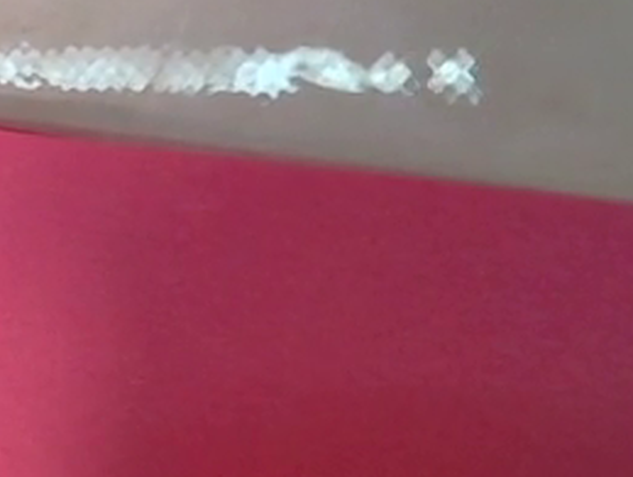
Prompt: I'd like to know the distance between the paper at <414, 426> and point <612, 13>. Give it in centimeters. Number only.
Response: 3.5

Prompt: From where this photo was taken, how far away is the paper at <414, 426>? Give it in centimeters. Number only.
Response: 8.1

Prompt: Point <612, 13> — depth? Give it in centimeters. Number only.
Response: 7.1

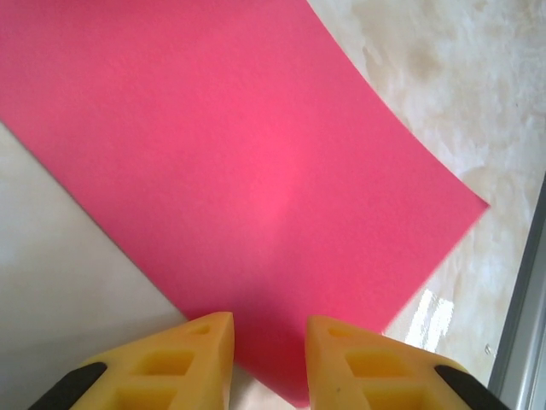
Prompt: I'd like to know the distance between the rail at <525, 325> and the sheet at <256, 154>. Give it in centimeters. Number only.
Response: 23.7

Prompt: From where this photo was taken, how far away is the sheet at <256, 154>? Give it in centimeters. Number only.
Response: 10.5

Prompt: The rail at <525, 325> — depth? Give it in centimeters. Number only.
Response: 22.6

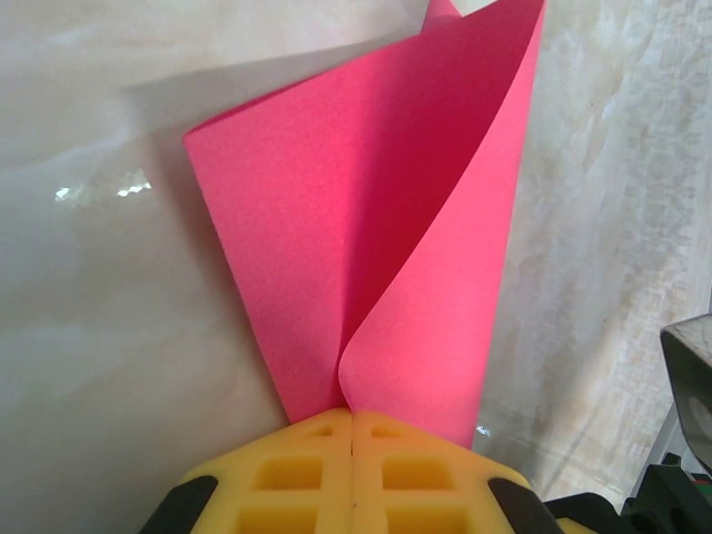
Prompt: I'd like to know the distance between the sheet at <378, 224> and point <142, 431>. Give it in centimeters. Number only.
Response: 5.2

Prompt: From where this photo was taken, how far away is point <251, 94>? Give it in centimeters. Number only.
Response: 6.8

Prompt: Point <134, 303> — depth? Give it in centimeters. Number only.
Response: 6.1

